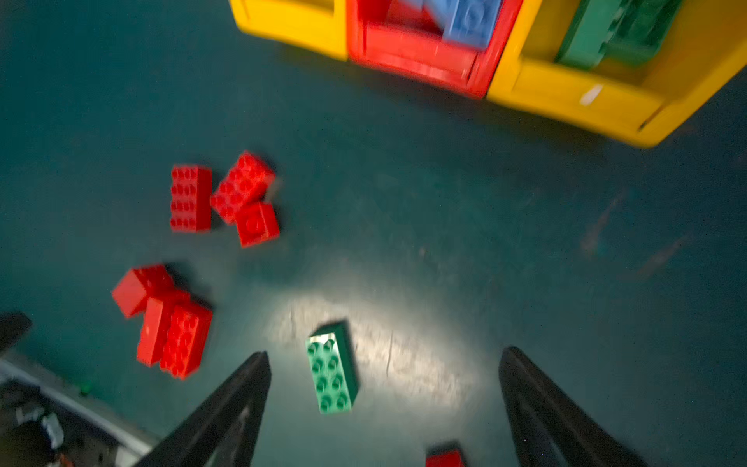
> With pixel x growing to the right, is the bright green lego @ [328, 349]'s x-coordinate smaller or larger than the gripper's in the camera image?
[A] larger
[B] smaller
B
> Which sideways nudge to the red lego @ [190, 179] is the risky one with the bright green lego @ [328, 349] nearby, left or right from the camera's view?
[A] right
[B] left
A
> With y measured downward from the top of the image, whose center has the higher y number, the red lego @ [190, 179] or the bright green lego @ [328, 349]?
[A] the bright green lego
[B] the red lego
A
